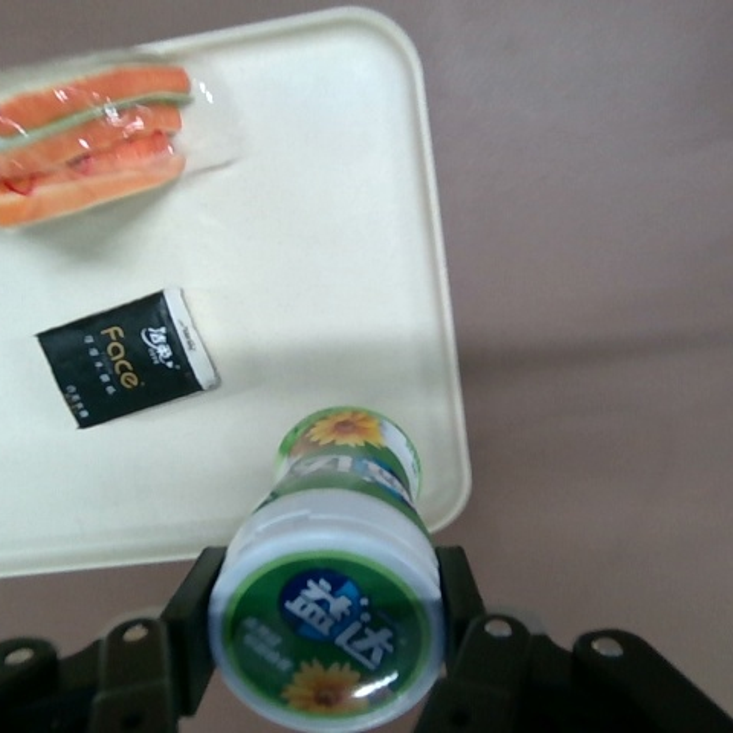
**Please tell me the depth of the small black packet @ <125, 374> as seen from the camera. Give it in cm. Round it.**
30cm

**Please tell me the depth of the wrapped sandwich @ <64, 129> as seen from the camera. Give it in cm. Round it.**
22cm

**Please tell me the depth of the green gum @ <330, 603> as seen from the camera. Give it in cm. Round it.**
13cm

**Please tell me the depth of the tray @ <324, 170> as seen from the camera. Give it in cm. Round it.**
29cm

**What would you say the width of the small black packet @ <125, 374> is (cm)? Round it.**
7cm

